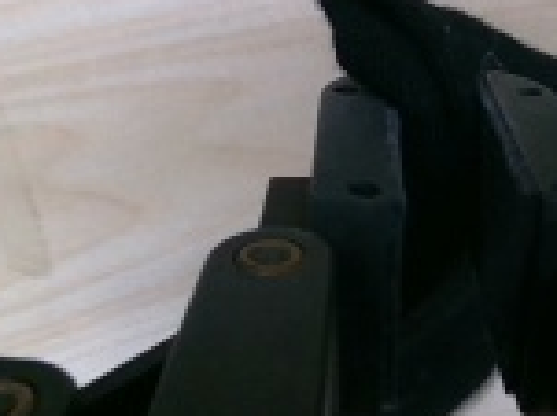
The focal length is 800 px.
[request] At what distance from the camera does the black sock at 462,75 appear? No need to be exact. Write numbers in words.
[reply] Twelve centimetres
[request] The surface at 274,233 is how far from the camera? No need to be exact. Write numbers in words.
[reply] Eight centimetres
[request] Please tell me whether the surface at 86,34 or the surface at 370,49 is farther from the camera.
[reply] The surface at 86,34
[request] How far off is the surface at 462,1 from whoever took this picture? No need to be exact. Write numbers in words.
[reply] Eighteen centimetres
[request] what is distance of the surface at 112,34 to the camera
No need to be exact. Write numbers in words.
[reply] Nineteen centimetres
[request] Give the depth of the surface at 241,123 relative to the camera. No need to be exact. Write numbers in words.
[reply] Nineteen centimetres
[request] Measure the straight-line distance from the surface at 370,49 to the surface at 86,34. No need to be exact. Write numbers in words.
[reply] Nine centimetres
